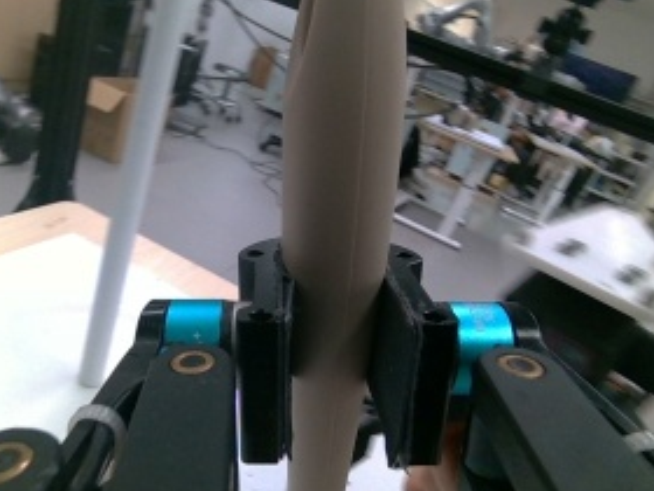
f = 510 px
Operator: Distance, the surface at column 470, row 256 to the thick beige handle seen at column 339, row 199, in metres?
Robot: It comes to 3.434m.
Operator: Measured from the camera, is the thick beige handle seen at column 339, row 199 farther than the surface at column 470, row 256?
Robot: nope
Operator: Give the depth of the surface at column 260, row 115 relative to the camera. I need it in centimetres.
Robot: Looks like 468.8cm.
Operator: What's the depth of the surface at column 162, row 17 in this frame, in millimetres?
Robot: Close to 268mm.
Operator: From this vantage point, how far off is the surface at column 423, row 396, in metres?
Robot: About 0.081m.
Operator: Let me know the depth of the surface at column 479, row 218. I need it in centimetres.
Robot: I'd say 446.3cm.
